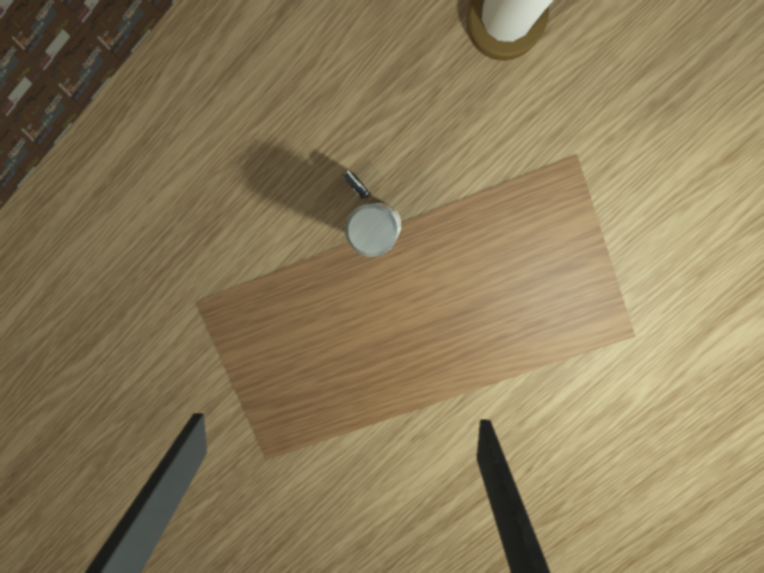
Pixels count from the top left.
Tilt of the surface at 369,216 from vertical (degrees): 90 deg
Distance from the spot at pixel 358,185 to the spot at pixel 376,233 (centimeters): 10 cm
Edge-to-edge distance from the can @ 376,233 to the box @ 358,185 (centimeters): 1 cm
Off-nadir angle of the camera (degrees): 11 deg
